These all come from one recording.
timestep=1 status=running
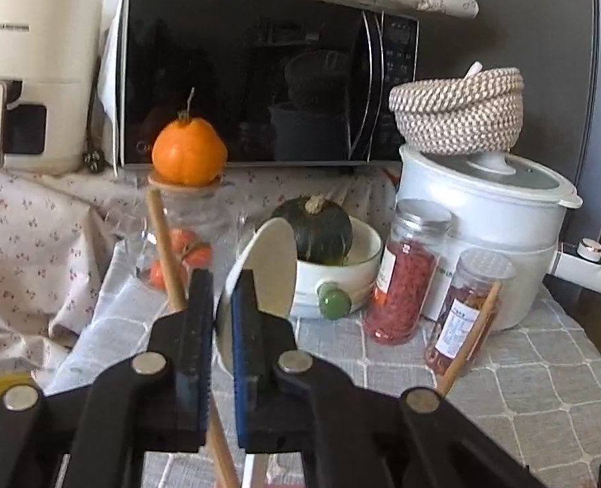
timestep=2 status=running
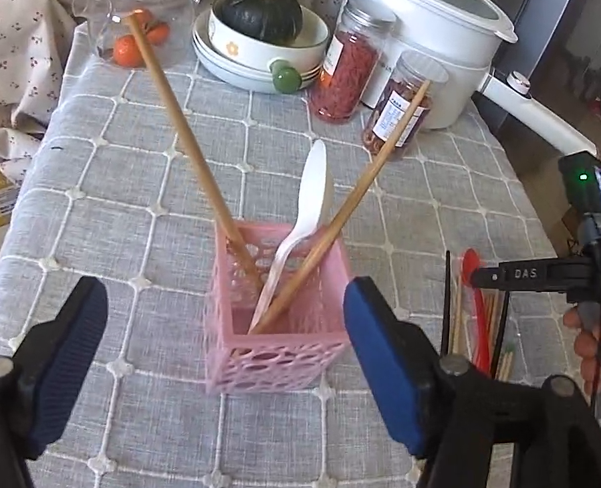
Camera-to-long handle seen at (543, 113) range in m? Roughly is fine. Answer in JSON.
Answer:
{"answer_m": 0.47}
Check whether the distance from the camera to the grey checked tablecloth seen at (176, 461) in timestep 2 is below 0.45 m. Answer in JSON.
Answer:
{"answer": true}
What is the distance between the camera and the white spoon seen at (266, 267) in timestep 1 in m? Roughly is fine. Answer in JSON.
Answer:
{"answer_m": 0.15}
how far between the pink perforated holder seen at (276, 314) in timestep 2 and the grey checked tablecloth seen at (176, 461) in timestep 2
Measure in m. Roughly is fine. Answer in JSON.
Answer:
{"answer_m": 0.11}
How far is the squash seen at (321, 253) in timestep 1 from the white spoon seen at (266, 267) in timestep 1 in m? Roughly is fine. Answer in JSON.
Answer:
{"answer_m": 0.29}
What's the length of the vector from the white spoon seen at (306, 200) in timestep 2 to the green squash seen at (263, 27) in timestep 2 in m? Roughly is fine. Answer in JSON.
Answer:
{"answer_m": 0.29}
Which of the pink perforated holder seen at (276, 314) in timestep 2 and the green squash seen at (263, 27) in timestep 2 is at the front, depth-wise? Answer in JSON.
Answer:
{"answer": "pink perforated holder"}
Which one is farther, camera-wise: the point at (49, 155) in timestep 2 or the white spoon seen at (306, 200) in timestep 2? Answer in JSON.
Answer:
{"answer": "point at (49, 155) in timestep 2"}
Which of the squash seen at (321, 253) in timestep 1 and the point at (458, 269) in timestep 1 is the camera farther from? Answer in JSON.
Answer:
{"answer": "squash seen at (321, 253) in timestep 1"}
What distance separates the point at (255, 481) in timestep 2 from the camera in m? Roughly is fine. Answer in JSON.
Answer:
{"answer_m": 0.23}
